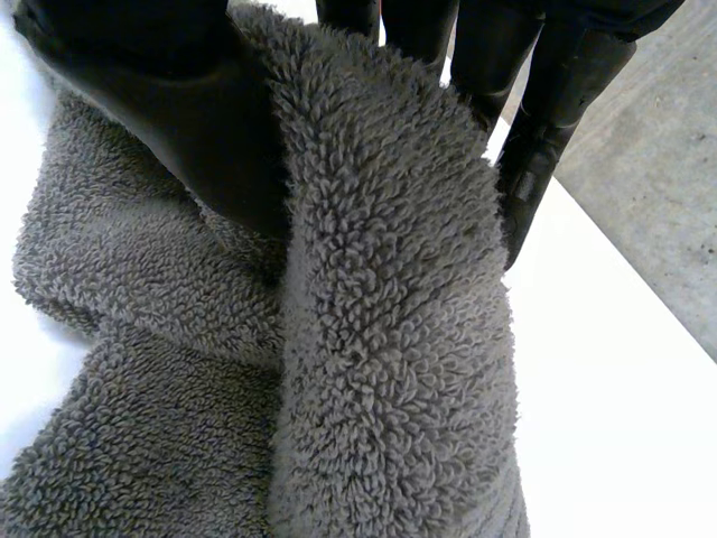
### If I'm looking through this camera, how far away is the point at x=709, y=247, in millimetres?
523 mm or so.

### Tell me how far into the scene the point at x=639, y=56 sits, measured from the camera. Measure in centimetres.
I'd estimate 55.1 cm.

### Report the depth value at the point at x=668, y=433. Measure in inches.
It's about 15.1 in away.

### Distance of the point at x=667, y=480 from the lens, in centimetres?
Looks like 35.1 cm.

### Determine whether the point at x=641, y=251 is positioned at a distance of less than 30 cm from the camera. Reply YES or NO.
NO

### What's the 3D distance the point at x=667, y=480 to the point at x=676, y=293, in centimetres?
They're about 28.8 cm apart.

